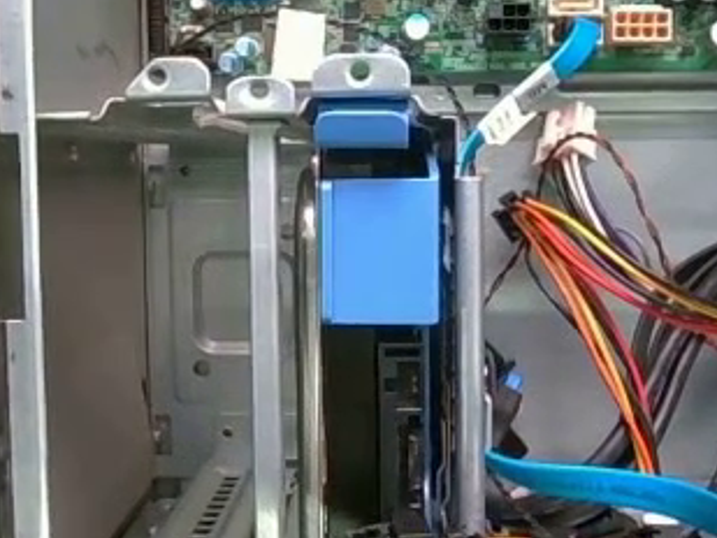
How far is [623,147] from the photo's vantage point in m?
0.312

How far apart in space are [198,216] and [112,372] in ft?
0.227

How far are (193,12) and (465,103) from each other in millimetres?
96

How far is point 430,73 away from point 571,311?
9.5cm

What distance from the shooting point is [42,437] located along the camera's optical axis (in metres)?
0.165

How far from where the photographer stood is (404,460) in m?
0.175

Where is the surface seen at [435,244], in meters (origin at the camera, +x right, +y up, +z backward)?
(0.014, 0.005, -0.167)

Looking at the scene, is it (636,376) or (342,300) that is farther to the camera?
(636,376)

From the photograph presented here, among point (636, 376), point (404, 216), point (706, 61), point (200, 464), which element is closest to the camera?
point (404, 216)

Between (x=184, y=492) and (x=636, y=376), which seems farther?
(x=184, y=492)

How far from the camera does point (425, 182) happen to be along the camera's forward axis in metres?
0.166

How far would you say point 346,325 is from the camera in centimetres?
17.1

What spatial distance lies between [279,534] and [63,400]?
0.087 metres

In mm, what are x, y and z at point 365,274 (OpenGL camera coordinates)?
(1, -1, -168)

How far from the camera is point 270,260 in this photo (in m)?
0.171

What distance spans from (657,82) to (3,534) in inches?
9.60

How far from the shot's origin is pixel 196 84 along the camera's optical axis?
164mm

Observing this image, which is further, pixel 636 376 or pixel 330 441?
pixel 636 376

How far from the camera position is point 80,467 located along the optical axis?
0.247 meters

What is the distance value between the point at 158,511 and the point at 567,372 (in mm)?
148

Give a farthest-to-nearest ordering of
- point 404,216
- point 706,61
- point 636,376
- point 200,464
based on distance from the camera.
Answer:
point 200,464 → point 706,61 → point 636,376 → point 404,216

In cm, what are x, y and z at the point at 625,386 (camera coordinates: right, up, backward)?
(7.4, -3.2, -25.6)

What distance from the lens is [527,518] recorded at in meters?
0.259
